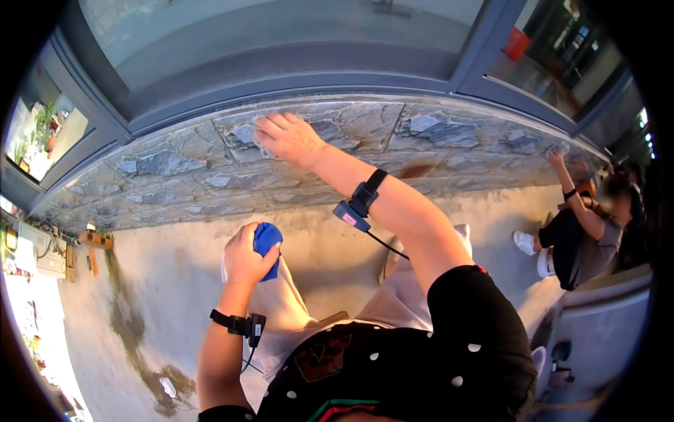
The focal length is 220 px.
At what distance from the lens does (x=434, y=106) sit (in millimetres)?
398

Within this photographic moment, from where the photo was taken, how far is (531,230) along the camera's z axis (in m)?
1.001

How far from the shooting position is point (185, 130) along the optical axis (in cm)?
36.2

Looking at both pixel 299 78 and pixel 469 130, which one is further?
pixel 469 130

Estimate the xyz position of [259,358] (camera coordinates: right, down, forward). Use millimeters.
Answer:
(-171, 354, 423)

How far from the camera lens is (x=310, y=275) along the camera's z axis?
872mm

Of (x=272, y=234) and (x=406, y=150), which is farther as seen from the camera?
(x=406, y=150)

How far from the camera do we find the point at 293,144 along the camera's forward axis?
1.205ft

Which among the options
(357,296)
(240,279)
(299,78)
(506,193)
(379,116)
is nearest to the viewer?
(299,78)

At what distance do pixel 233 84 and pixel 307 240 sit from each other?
694mm

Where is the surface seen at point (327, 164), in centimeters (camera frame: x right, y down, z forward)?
(-0.4, -8.5, 37.3)

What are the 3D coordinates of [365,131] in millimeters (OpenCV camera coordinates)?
(82, -190, 475)

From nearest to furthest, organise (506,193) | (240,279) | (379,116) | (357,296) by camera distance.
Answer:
(240,279) → (379,116) → (357,296) → (506,193)

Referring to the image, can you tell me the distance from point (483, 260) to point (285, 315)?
1.048 meters

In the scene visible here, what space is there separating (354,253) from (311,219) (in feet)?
0.764

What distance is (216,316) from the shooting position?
0.332 m

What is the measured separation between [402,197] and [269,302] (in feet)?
1.125

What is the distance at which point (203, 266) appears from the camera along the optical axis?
84.2 centimetres

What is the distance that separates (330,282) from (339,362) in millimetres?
620

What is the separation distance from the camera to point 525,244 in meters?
0.920

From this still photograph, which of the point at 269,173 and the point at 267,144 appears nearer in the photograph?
the point at 267,144

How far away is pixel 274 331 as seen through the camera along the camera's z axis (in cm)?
40.2

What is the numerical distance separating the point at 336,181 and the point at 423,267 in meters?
0.204
